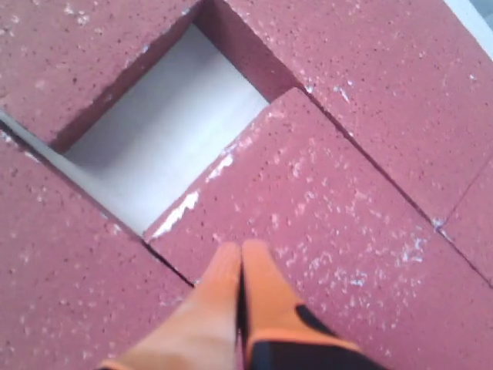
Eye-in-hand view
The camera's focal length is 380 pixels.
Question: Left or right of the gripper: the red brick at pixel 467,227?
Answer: right

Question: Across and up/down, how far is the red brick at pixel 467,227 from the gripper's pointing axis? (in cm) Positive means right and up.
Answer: [13.9, -4.5]

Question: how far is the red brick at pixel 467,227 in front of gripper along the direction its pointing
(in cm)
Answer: 10.6

